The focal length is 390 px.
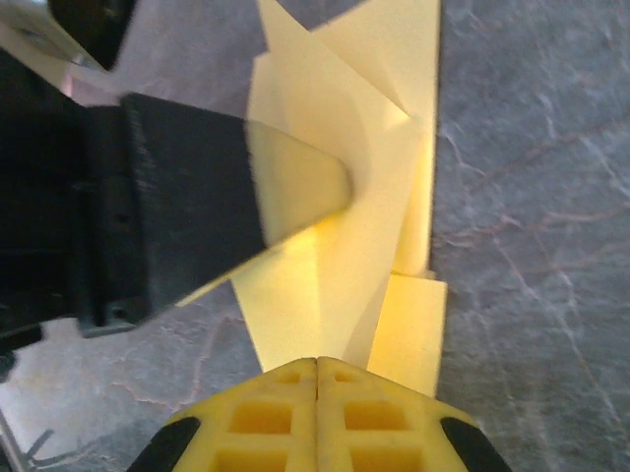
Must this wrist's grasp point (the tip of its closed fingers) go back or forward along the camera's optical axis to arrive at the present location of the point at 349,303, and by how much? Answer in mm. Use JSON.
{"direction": "forward", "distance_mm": 31}

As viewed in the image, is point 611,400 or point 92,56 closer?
point 611,400

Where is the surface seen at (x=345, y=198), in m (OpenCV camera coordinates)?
(0.008, -0.011, 0.124)

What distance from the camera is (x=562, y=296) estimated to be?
8.7 centimetres

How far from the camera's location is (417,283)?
110 mm

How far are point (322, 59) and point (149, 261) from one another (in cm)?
10.3

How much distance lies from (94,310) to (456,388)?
0.098 m

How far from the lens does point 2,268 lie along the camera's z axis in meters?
0.087

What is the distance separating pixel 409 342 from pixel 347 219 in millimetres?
44

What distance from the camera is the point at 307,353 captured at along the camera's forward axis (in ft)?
0.437

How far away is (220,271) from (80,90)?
1.329ft

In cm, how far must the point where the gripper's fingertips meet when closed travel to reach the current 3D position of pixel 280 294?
5.6

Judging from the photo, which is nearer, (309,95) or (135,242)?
(135,242)

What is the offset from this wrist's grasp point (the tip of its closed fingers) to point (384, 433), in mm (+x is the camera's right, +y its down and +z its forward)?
(10, -4, -34)

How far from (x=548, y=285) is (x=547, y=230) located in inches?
0.51

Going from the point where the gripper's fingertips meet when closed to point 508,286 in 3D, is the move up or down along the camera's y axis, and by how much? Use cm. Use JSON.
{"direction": "up", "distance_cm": 2.2}

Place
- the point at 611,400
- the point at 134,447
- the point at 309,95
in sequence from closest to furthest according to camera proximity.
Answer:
the point at 611,400 < the point at 309,95 < the point at 134,447

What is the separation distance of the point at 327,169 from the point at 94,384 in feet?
0.776

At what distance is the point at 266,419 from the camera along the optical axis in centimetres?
7.2

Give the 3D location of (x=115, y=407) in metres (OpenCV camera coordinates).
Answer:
(-0.121, 0.104, 0.227)

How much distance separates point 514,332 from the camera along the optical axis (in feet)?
0.303

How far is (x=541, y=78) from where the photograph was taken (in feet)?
0.320

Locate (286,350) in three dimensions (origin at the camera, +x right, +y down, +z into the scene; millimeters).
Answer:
(-12, 43, 140)

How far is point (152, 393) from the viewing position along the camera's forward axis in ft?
0.661

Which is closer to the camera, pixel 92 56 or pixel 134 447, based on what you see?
pixel 92 56

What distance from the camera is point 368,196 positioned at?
125 mm

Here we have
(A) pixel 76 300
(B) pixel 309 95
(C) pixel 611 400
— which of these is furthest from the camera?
(B) pixel 309 95
